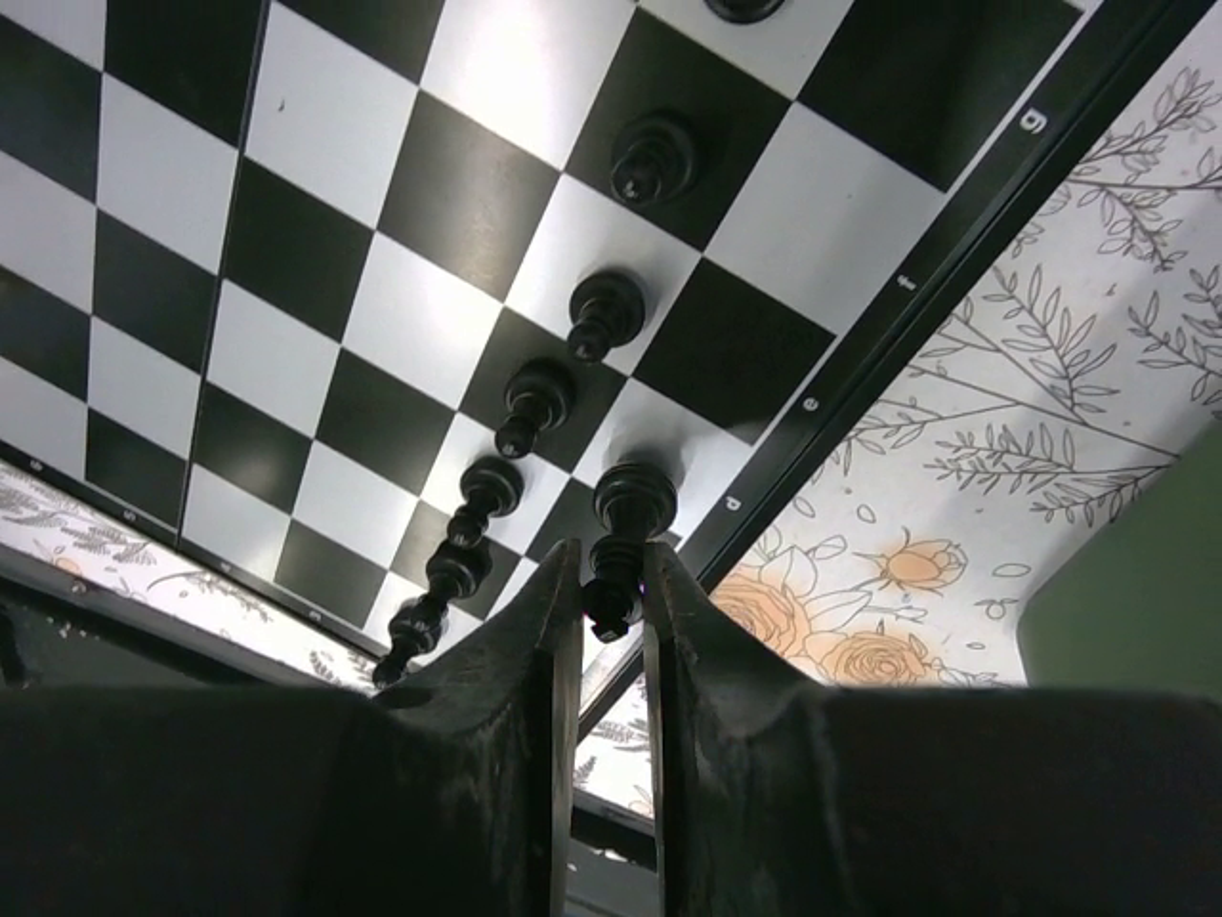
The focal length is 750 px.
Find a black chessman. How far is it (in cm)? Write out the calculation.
Location: (634, 495)
Edges: (619, 637), (640, 462)
Apparent size = √((640 − 619)² + (637 − 462)²) = 176 px
Physical size ≈ 3.9 cm
Distance = focal length × physical size ÷ apparent size = 750 × 3.9 ÷ 176 = 16.6 cm
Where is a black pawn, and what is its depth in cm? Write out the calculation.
Location: (608, 300)
Edges: (571, 317), (644, 317)
Apparent size = 644 − 571 = 73 px
Physical size ≈ 1.5 cm
Distance = focal length × physical size ÷ apparent size = 750 × 1.5 ÷ 73 = 15.4 cm
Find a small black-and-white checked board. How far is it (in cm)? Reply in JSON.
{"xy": [298, 224], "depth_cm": 16.3}
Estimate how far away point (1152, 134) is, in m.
0.13
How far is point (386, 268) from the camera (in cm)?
16.4
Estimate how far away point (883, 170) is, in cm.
13.2
